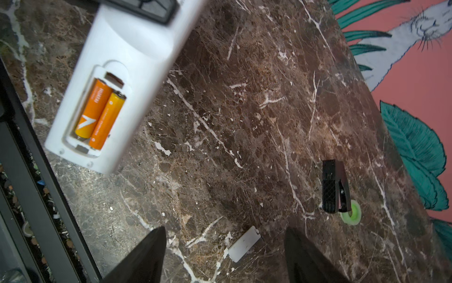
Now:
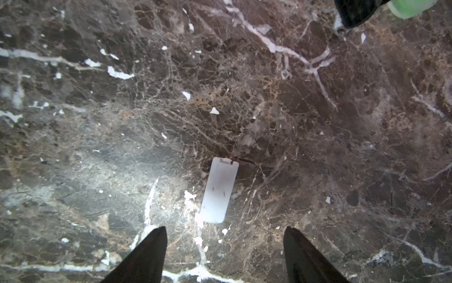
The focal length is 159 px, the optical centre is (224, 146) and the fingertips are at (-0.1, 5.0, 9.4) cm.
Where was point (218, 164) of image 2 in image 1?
[253, 230]
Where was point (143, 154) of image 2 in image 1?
[224, 200]
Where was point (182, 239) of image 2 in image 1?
[212, 257]
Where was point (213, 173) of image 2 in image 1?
[248, 233]
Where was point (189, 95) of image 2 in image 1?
[256, 190]
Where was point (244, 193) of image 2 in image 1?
[252, 254]
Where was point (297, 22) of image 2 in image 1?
[307, 193]
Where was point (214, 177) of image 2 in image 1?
[247, 235]
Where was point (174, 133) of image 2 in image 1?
[241, 201]
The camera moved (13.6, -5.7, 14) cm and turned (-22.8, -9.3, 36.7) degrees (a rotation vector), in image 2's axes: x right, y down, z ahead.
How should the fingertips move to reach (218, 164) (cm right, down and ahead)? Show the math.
Match in image 1: (253, 230)
Lens distortion: small
Without the rotation = (253, 230) rotated by (22.8, 9.3, -36.7) degrees = (300, 127)
Disparity in x = 300 - 218 = 82 px
Pixels from centre = 300 - 224 = 76 px
Depth = (focal length * move right - pixels from centre * move ahead) / disparity = (159 * 13.6 - 76 * 14) / 82 = (2162.4 - 1064) / 82 = 1098.4 / 82 = 13.4 cm
Right of the camera: about -0.4 cm
Down from the camera: about 1.4 cm
From the fingertips = (right, down, depth) - fingertips = (-0.4, 1.4, 13.4) - (-0.1, 5.0, 9.4) = (-0.3, -3.6, 4.0) cm
If I closed now, would that point be between the fingertips? no
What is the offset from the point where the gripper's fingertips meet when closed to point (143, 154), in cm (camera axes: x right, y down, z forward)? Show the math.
Match in image 1: (224, 200)
Lens distortion: small
Without the rotation = (224, 200) rotated by (22.8, 9.3, -36.7) degrees = (260, 121)
Disparity in x = 260 - 143 = 117 px
Pixels from centre = 260 - 224 = 36 px
Depth = (focal length * move right - pixels from centre * move ahead) / disparity = (159 * 13.6 - 36 * 14) / 117 = (2162.4 - 504) / 117 = 1658.4 / 117 = 14.2 cm
Right of the camera = (x - centre x) * depth / focal length = (143 - 224) * 14.2 / 159 = -7.2 cm
Down from the camera = (y - centre y) * depth / focal length = (154 - 146) * 14.2 / 159 = 0.7 cm
From the fingertips = (right, down, depth) - fingertips = (-7.2, 0.7, 14.2) - (-0.1, 5.0, 9.4) = (-7.1, -4.3, 4.8) cm
If I closed now, would that point be between the fingertips? no
